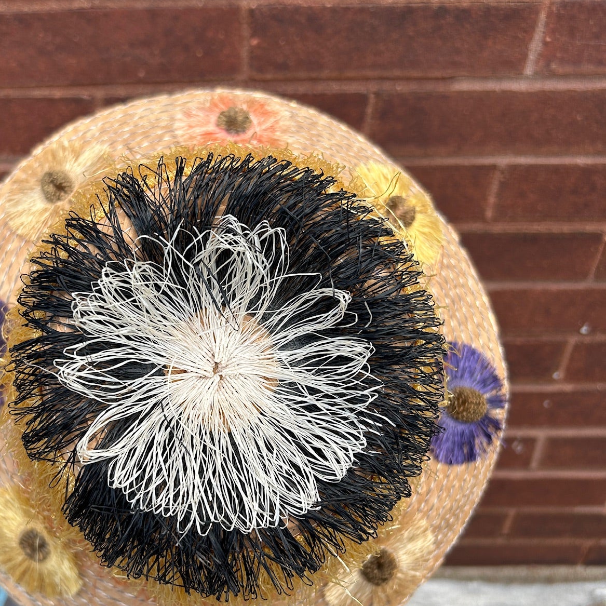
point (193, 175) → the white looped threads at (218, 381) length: 10.6 centimetres
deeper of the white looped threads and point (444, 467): point (444, 467)
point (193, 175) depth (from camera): 43.1 centimetres
